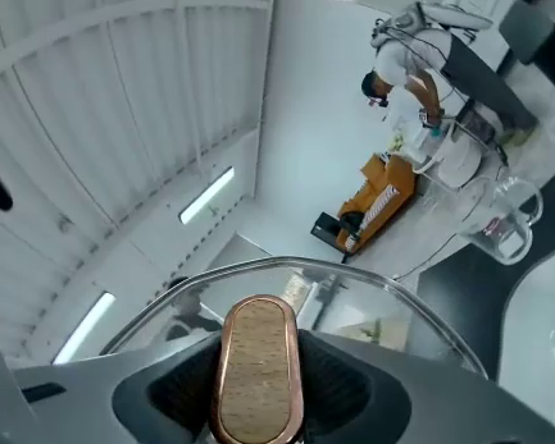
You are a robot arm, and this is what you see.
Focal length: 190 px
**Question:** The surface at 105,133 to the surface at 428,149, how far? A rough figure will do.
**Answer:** Roughly 9 feet in a straight line.

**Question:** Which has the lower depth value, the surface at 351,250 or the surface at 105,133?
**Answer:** The surface at 105,133 is nearer.

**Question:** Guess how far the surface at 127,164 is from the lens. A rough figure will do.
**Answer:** 5 feet or so.

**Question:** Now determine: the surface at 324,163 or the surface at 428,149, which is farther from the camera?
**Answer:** The surface at 324,163 is the farther one.

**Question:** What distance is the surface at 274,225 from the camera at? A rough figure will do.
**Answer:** It's roughly 15 feet from the lens.

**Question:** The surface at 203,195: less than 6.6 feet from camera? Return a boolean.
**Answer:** False

